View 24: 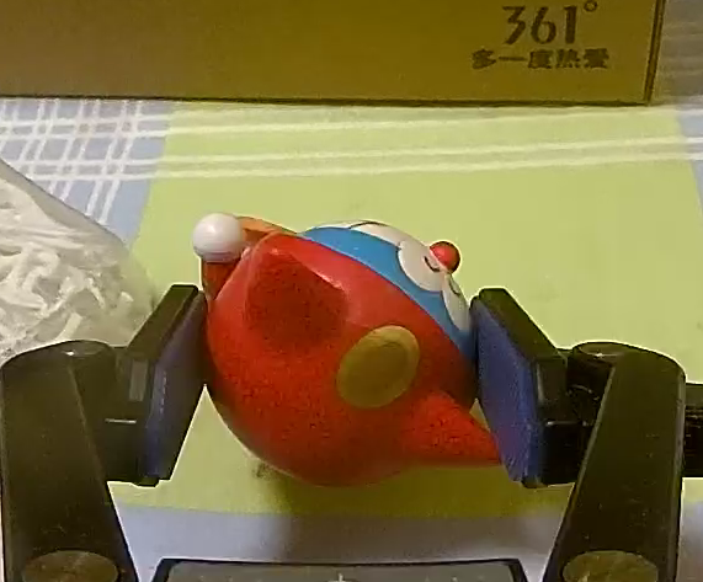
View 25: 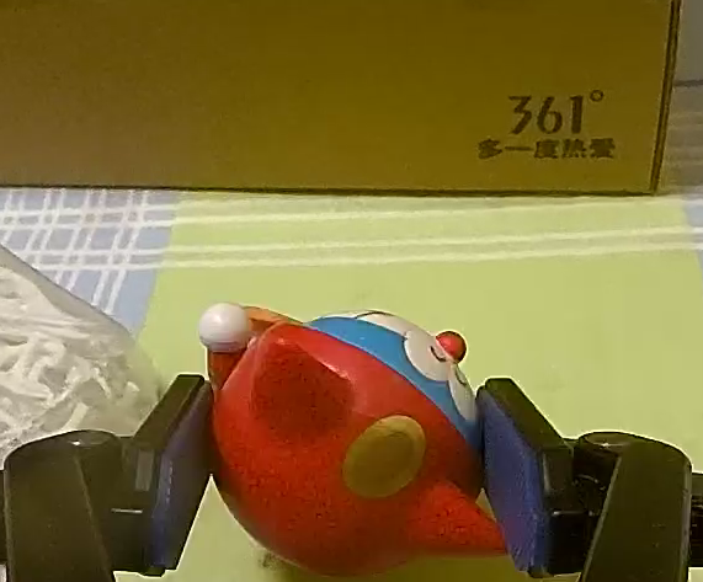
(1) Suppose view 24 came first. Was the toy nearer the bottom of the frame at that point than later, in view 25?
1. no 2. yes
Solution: 1
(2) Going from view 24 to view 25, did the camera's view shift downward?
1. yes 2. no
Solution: 2
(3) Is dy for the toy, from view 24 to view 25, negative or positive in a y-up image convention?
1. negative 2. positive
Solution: 1
